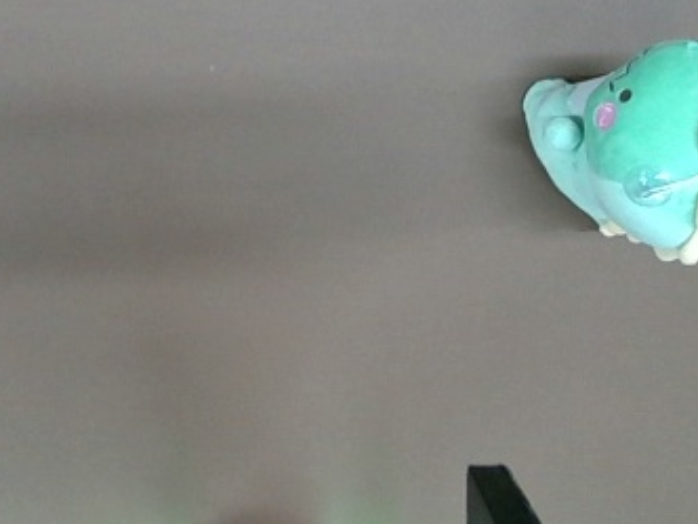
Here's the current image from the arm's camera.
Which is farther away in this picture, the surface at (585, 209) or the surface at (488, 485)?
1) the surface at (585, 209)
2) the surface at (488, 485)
1) the surface at (585, 209)
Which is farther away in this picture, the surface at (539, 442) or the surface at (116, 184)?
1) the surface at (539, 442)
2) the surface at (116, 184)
1) the surface at (539, 442)
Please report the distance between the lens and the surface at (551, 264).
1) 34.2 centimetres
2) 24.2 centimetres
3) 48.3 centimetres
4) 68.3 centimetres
4) 68.3 centimetres
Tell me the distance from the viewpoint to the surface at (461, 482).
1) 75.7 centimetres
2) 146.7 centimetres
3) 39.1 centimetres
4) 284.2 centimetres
1) 75.7 centimetres
